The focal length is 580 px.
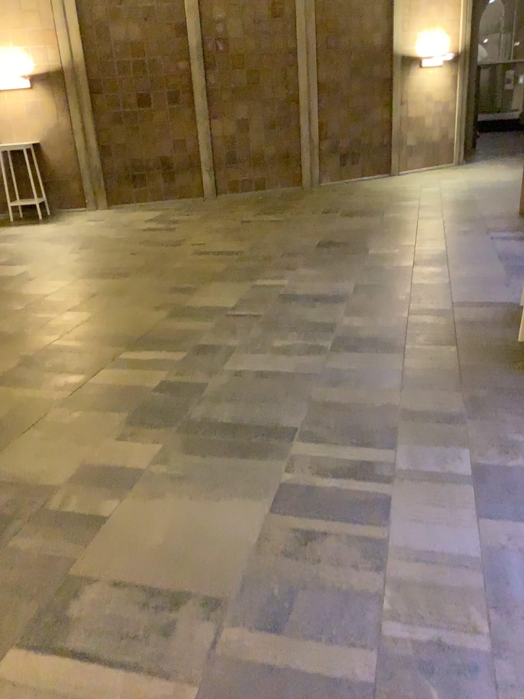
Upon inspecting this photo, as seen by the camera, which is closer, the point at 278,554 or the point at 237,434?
the point at 278,554

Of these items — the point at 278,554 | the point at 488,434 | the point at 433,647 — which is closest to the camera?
the point at 433,647

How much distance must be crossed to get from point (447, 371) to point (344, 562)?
5.36 ft

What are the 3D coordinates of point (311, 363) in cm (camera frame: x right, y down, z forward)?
(30, 13, 349)

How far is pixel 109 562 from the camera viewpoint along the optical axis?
201cm

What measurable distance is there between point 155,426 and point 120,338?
4.41 feet

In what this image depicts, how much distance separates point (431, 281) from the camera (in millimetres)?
4820

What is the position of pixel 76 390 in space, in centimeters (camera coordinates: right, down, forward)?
(-106, 28, 334)

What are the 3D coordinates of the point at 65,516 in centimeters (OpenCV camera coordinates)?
(-76, 68, 226)

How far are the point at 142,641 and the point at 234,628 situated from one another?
0.27m

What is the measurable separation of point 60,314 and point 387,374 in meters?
2.77

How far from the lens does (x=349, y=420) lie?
9.28 feet

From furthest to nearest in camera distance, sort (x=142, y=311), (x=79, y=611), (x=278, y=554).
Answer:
1. (x=142, y=311)
2. (x=278, y=554)
3. (x=79, y=611)

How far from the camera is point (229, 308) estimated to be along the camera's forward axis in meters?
4.53

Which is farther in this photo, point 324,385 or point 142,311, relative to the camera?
point 142,311

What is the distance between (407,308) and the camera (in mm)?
4258

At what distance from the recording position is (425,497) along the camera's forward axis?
2240 mm

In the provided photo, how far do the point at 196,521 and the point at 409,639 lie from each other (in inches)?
34.4

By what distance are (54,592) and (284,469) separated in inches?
39.7

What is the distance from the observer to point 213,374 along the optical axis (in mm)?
3439

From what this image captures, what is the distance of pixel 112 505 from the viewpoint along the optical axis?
2.31 meters

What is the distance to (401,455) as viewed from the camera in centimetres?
251

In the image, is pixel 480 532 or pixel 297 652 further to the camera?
pixel 480 532
